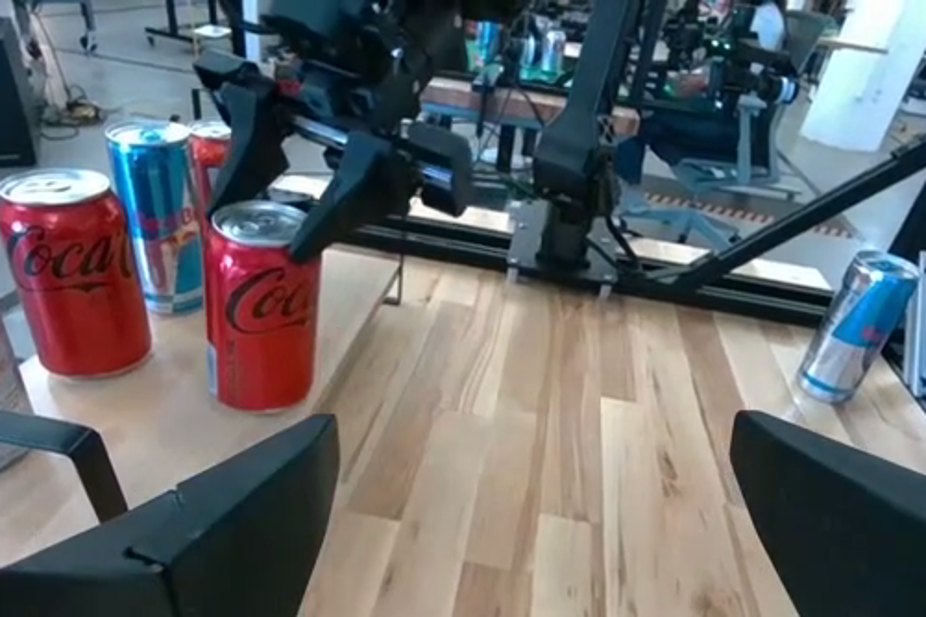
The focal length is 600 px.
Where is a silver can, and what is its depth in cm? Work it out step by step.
Pixel: (871, 303)
Endpoints: (823, 399), (894, 255)
Apparent span = √((894 - 823)² + (399 - 255)²) = 161 px
Physical span ≈ 14.1 cm
Depth = focal length · physical span / apparent span = 600 · 14.1 / 161 = 52.5 cm
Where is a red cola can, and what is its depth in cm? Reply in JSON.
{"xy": [206, 159], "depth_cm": 45.6}
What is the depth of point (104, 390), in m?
0.384
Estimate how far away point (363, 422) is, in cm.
45.8
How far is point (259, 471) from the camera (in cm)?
8.0
